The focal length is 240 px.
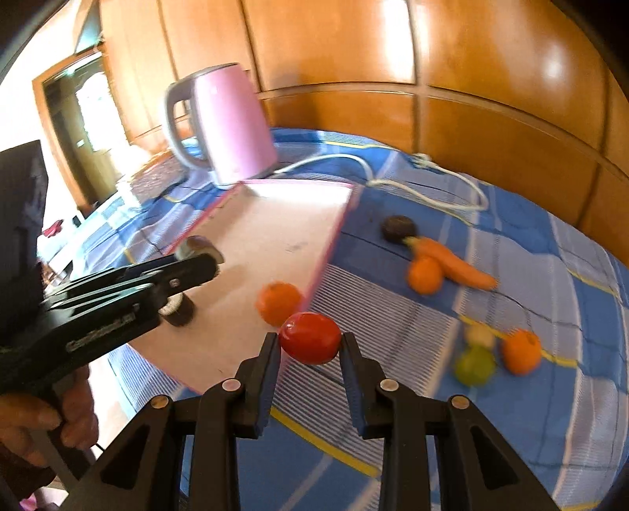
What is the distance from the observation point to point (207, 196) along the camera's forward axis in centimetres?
42.8

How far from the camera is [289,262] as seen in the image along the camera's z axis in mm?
264

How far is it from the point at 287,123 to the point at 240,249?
0.410 meters

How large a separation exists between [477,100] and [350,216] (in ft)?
1.074

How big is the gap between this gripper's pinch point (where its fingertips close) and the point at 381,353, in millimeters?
85

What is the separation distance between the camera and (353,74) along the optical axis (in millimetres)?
347

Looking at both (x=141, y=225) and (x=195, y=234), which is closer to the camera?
(x=195, y=234)

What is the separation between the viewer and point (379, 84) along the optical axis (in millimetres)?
343

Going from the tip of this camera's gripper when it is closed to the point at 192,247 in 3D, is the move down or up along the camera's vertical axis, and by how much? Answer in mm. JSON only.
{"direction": "up", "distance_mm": 56}

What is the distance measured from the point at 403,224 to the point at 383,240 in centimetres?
3.2

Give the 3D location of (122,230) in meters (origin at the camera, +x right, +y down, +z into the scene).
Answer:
(-0.446, -0.106, 0.444)

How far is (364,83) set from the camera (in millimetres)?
354

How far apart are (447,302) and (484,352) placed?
2.95 inches

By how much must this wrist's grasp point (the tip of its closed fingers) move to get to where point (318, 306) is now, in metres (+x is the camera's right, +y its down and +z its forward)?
(0.007, -0.007, 0.095)

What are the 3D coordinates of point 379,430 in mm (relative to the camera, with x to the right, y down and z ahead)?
(23, 50, 64)

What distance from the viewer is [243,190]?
37.1 cm

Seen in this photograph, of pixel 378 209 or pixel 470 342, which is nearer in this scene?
pixel 470 342

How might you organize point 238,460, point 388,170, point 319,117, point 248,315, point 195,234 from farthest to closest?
1. point 319,117
2. point 388,170
3. point 195,234
4. point 248,315
5. point 238,460

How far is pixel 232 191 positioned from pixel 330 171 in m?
0.169

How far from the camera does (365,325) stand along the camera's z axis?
0.204 m

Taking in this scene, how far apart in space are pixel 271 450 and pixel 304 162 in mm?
450

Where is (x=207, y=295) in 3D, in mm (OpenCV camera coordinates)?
(-110, 22, 246)

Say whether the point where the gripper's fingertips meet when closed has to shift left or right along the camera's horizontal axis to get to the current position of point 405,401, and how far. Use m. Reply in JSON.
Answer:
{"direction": "right", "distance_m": 0.031}

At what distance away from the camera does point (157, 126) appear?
2.626ft

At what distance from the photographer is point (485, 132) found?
28.6cm

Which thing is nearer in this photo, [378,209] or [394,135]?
[378,209]

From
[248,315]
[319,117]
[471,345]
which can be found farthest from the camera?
[319,117]
